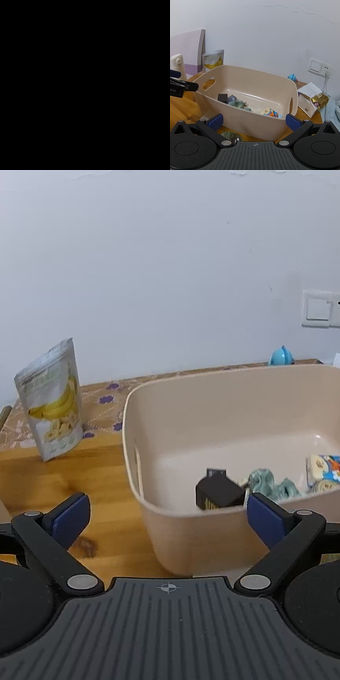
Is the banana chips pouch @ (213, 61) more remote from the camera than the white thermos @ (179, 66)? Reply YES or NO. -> YES
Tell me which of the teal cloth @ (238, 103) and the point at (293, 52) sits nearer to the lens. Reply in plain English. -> The teal cloth @ (238, 103) is closer to the camera.
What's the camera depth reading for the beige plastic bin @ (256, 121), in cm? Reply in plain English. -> 19.0 cm or so.
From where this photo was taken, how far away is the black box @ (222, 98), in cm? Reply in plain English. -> It's roughly 30.3 cm from the lens.
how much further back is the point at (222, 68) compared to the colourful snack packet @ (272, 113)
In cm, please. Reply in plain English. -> About 7.3 cm.
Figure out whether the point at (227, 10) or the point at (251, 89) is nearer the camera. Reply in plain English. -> That's the point at (251, 89).
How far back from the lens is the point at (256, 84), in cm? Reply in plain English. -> That's 38.7 cm.
